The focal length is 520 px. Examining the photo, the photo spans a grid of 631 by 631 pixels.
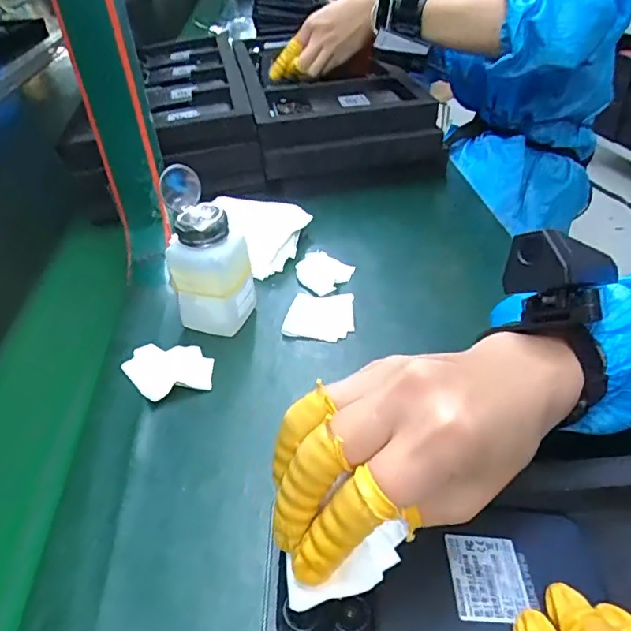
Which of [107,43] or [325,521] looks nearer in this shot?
[325,521]

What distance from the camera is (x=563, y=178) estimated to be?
85.9 centimetres

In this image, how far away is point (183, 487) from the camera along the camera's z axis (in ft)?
1.079

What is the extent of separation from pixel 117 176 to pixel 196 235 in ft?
0.452

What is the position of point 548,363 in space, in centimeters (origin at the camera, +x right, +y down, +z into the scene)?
(11.2, 2.3, 25.0)

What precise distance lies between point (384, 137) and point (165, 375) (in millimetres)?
378

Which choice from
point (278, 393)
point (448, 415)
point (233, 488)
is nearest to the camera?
point (448, 415)

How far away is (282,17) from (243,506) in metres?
1.332

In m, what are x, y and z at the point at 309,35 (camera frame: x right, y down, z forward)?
(-0.007, -0.348, 0.652)

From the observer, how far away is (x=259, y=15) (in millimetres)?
1328

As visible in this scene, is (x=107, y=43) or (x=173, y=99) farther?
(x=173, y=99)

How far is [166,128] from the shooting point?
60.0 centimetres

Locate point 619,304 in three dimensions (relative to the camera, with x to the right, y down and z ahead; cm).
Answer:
(16.6, -0.6, 28.5)

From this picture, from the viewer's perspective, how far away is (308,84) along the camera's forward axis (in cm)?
69.5

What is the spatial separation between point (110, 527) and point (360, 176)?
0.460 meters

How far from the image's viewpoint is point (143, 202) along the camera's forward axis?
0.492 m

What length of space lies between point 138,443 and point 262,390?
9.5cm

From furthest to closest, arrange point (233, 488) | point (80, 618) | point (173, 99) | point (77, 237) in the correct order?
point (173, 99), point (77, 237), point (233, 488), point (80, 618)

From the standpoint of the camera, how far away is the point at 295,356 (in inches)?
16.63

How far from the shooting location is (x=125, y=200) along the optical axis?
0.491 m

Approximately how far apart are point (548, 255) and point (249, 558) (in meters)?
0.225

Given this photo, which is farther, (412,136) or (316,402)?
(412,136)

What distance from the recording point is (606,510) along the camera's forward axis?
11.48 inches
